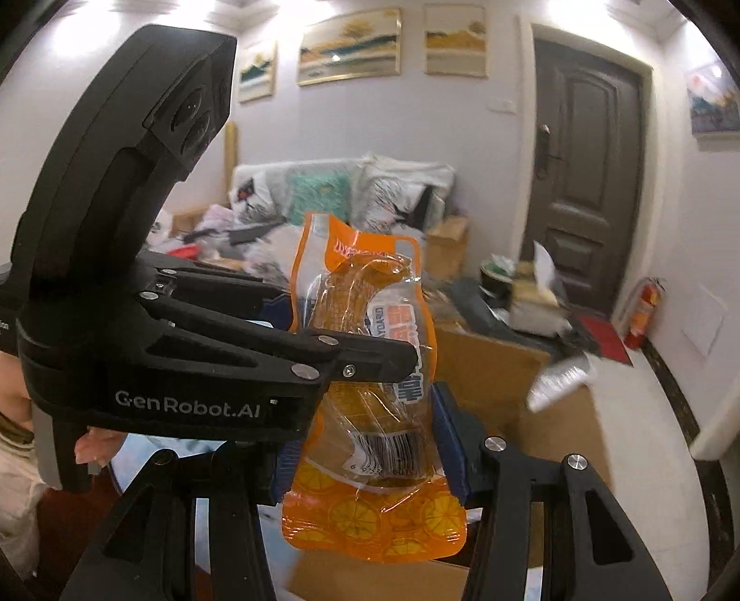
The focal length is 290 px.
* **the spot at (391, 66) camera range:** 145.4 centimeters
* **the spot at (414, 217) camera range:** 159.8 centimeters
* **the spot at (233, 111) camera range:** 200.0 centimeters
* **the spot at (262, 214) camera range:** 198.7 centimeters
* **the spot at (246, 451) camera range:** 6.8 centimeters
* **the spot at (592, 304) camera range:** 173.0 centimeters
